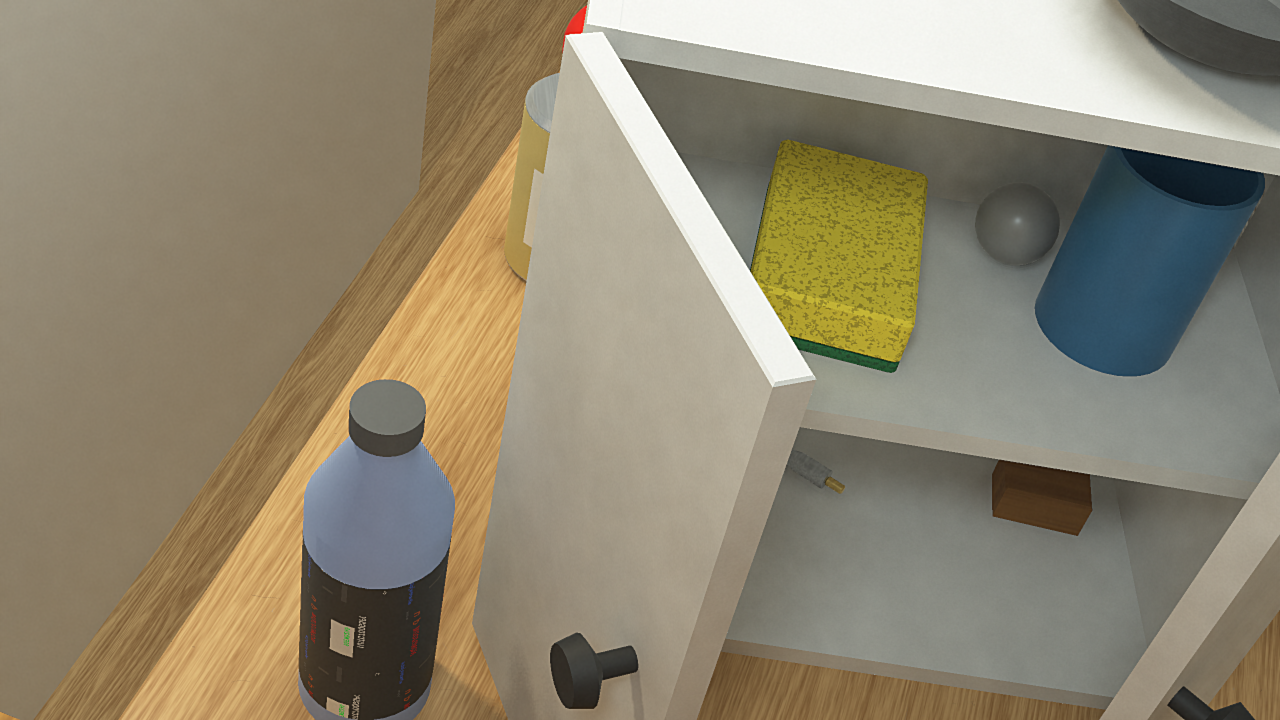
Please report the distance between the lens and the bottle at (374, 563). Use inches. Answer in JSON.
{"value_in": 25.6}
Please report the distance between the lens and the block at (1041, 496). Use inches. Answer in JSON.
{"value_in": 34.5}
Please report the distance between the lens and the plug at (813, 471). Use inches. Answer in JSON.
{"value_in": 34.7}
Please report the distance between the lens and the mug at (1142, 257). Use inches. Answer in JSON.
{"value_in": 27.1}
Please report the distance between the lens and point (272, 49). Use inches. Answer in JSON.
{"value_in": 60.8}
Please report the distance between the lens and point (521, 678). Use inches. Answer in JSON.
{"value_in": 28.6}
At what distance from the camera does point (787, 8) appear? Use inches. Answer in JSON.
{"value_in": 23.1}
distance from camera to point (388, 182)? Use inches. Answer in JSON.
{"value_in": 80.6}
